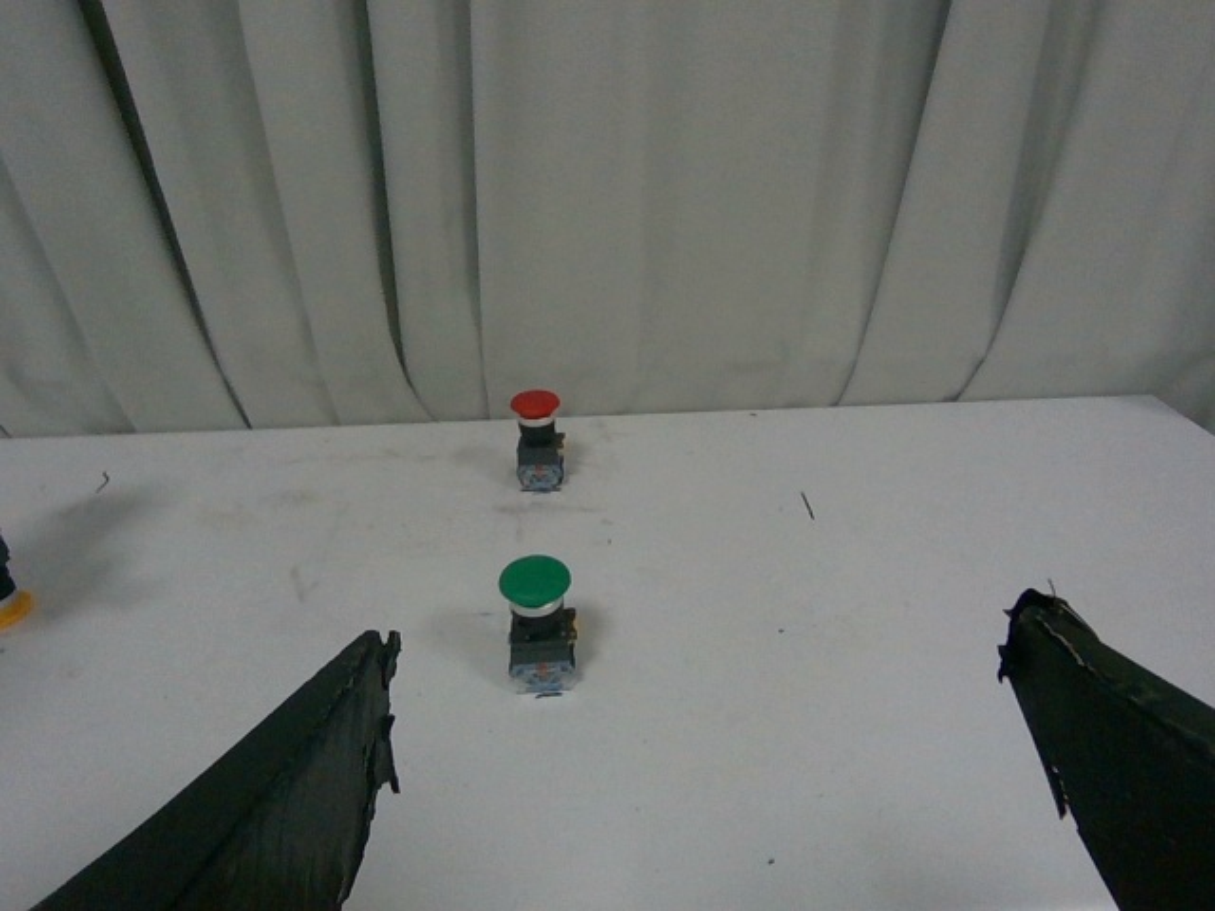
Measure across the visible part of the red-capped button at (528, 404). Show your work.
Physical size ≈ 3.6 cm
Edge pixels: (511, 404), (559, 404)
Size in the image = 559 - 511 = 48 px
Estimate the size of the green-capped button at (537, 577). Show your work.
Physical size ≈ 3.3 cm
Edge pixels: (513, 602), (555, 560)
Size in the image = √((555 - 513)² + (602 - 560)²) = 59 px
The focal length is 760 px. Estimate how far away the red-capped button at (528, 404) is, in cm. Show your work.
Distance = focal length · physical size / size in the image = 760 · 3.6 / 48 = 57.0 cm
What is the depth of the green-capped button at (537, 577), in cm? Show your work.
Distance = focal length · physical size / size in the image = 760 · 3.3 / 59 = 42.5 cm
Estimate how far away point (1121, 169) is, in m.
0.577
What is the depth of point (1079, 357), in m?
0.694
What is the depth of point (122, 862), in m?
0.063
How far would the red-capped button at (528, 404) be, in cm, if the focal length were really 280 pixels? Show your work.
Distance = focal length · physical size / size in the image = 280 · 3.6 / 48 = 21.0 cm
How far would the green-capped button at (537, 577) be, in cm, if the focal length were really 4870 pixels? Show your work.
Distance = focal length · physical size / size in the image = 4870 · 3.3 / 59 = 272.4 cm
